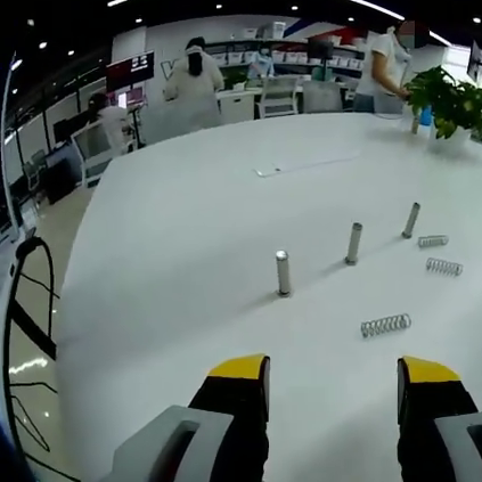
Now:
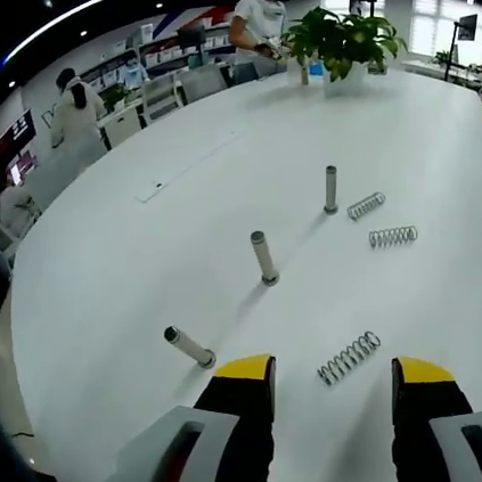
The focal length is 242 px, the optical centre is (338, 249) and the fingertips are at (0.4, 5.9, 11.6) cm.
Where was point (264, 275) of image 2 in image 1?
[348, 256]
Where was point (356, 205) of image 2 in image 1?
[425, 238]
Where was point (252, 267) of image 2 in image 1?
[339, 250]
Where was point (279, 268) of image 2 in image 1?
[359, 257]
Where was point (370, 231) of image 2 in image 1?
[429, 257]
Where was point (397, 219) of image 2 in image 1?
[451, 258]
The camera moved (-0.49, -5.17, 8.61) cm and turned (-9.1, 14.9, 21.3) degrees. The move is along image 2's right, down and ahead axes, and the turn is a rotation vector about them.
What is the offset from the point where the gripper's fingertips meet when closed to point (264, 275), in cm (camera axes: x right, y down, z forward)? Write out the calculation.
Same point in image 1: (348, 256)
Lens distortion: small
Without the rotation = (348, 256) rotated by (9.1, -14.9, -21.3) degrees = (280, 225)
Parallax in y = 225 - 275 = -50 px
Pixels from centre = 225 - 249 = -24 px
Depth = (focal length * move down - pixels from centre * move ahead) / parallax = (242 * (-5.17) - (-24) * 8.61) / (-50) = (-1251.14 - (-206.64)) / (-50) = -1044.5 / (-50) = 20.9 cm
Right of the camera ~ -6.5 cm
Down from the camera ~ 2.3 cm
Offset = (right, down, depth) - fingertips = (-6.5, 2.3, 20.9) - (0.4, 5.9, 11.6) = (-6.9, -3.6, 9.3) cm
Would the fingertips close on that exact spot? no
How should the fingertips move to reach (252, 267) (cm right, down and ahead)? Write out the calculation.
Same point in image 1: (339, 250)
Lens distortion: small
Without the rotation = (339, 250) rotated by (9.1, -14.9, -21.3) degrees = (269, 223)
Parallax in y = 223 - 267 = -44 px
Pixels from centre = 223 - 249 = -26 px
Depth = (focal length * move down - pixels from centre * move ahead) / parallax = (242 * (-5.17) - (-26) * 8.61) / (-44) = (-1251.14 - (-223.86)) / (-44) = -1027.28 / (-44) = 23.3 cm
Right of the camera ~ -8.7 cm
Down from the camera ~ 1.8 cm
Offset = (right, down, depth) - fingertips = (-8.7, 1.8, 23.3) - (0.4, 5.9, 11.6) = (-9.1, -4.1, 11.7) cm
Would the fingertips close on that exact spot? no
